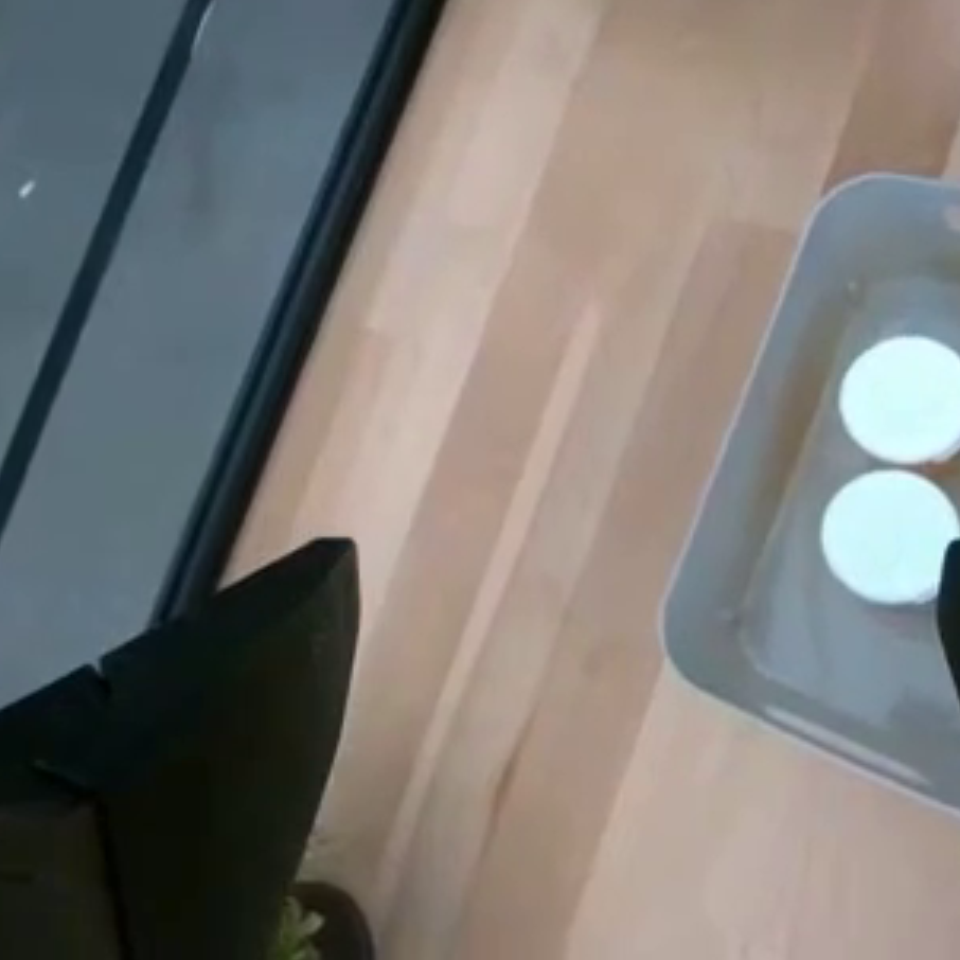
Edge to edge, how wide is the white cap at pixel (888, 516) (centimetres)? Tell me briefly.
The span of the white cap at pixel (888, 516) from edge to edge is 4.5 cm.

